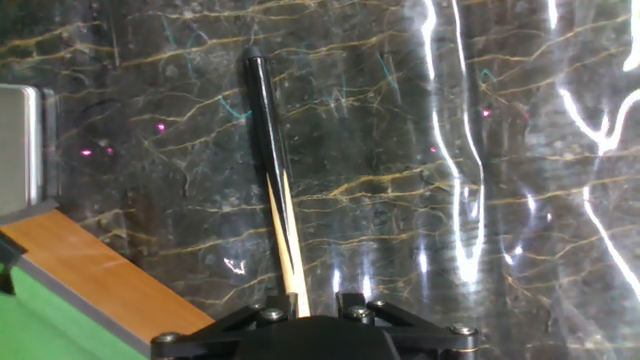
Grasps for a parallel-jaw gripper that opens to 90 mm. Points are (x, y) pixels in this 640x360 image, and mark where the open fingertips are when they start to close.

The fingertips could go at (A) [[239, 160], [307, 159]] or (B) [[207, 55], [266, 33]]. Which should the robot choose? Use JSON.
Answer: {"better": "A", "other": "slips"}

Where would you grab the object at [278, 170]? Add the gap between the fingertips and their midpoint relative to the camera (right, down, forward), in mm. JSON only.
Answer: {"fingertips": [[254, 177], [301, 170]], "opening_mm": 36, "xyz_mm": [-34, -1, 342]}

